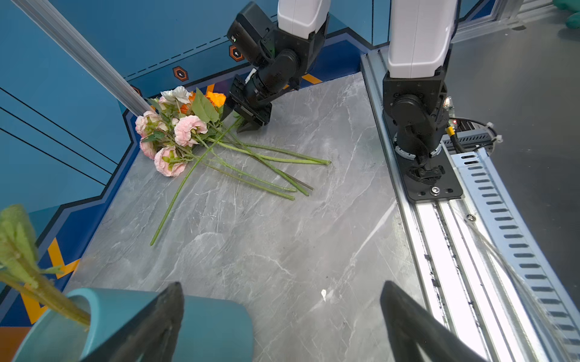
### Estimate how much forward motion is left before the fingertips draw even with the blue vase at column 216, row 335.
65 millimeters

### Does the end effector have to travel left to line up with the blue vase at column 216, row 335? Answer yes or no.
yes

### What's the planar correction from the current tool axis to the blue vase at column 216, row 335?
70 millimeters to the left; 154 millimeters down

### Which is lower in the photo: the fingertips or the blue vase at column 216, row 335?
the blue vase at column 216, row 335

